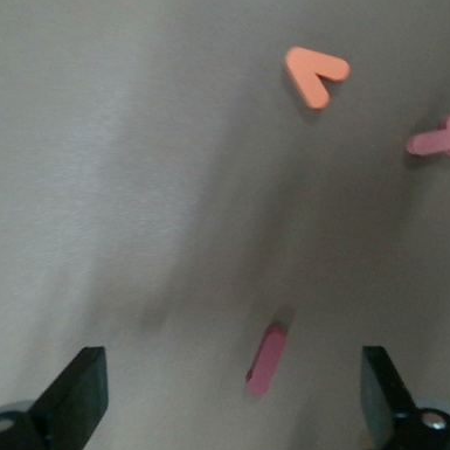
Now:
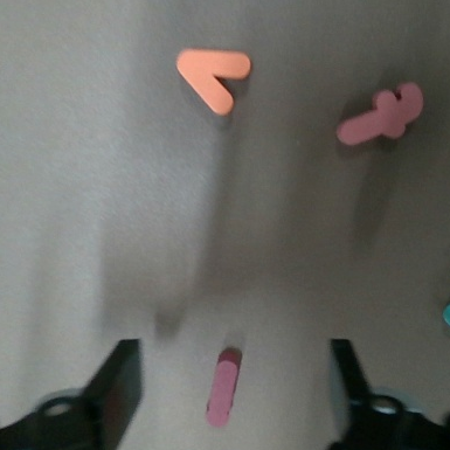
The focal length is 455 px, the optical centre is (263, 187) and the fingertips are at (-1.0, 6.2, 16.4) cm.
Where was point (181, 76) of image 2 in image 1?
[287, 68]
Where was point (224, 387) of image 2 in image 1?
[270, 356]
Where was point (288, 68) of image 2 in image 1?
[376, 80]
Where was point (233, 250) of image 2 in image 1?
[298, 232]
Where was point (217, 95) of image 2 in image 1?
[316, 91]
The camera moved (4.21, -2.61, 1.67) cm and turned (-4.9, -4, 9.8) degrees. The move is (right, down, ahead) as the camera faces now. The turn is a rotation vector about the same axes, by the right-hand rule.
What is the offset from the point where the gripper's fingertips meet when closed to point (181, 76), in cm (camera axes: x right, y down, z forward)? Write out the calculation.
In image 1: (287, 68)
Lens distortion: small
Without the rotation = (287, 68) rotated by (4.9, 4, -9.8) degrees = (295, 20)
Shift in x = 295 - 181 = 114 px
Pixels from centre = 295 - 263 = 32 px
Depth = (focal length * move right - pixels from centre * move ahead) / shift = (455 * 4.21 - 32 * 1.67) / 114 = (1915.55 - 53.44) / 114 = 1862.11 / 114 = 16.3 cm
Right of the camera = (x - centre x) * depth / focal length = (181 - 263) * 16.3 / 455 = -2.9 cm
Down from the camera = (y - centre y) * depth / focal length = (76 - 187) * 16.3 / 455 = -4.0 cm
From the fingertips = (right, down, depth) - fingertips = (-2.9, -4.0, 16.3) - (-1.0, 6.2, 16.4) = (-1.9, -10.2, -0.1) cm
Is that point where the fingertips would close? no
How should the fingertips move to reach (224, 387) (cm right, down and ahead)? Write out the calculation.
In image 1: (270, 356)
Lens distortion: small
Without the rotation = (270, 356) rotated by (4.9, 4, -9.8) degrees = (326, 308)
Shift in x = 326 - 224 = 102 px
Pixels from centre = 326 - 263 = 63 px
Depth = (focal length * move right - pixels from centre * move ahead) / shift = (455 * 4.21 - 63 * 1.67) / 102 = (1915.55 - 105.21) / 102 = 1810.34 / 102 = 17.7 cm
Right of the camera = (x - centre x) * depth / focal length = (224 - 263) * 17.7 / 455 = -1.5 cm
Down from the camera = (y - centre y) * depth / focal length = (387 - 187) * 17.7 / 455 = 7.8 cm
From the fingertips = (right, down, depth) - fingertips = (-1.5, 7.8, 17.7) - (-1.0, 6.2, 16.4) = (-0.5, 1.6, 1.3) cm
Is that point where the fingertips would close? maybe
